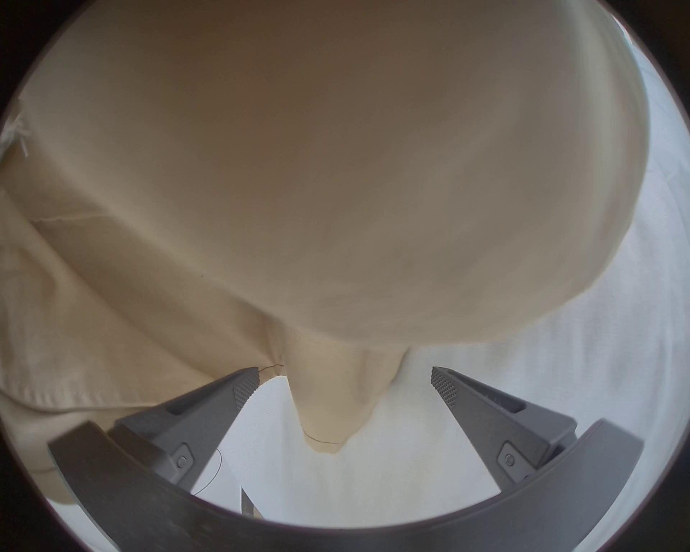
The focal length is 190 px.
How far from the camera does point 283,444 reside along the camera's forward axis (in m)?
0.158

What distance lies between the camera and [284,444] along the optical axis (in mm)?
157
